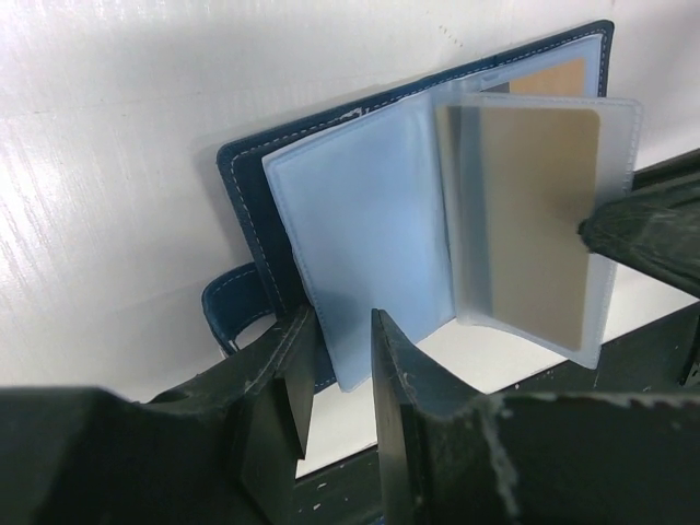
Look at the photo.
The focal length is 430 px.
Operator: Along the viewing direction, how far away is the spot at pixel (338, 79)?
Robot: About 130 millimeters.
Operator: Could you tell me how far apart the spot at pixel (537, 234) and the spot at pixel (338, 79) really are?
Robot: About 80 millimeters.
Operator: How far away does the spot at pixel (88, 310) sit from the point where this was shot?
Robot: About 127 millimeters.
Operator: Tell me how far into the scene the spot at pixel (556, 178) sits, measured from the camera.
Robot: About 125 millimeters.
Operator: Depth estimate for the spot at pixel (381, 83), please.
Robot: About 135 millimeters.
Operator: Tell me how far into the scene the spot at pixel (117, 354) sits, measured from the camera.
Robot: About 137 millimeters.
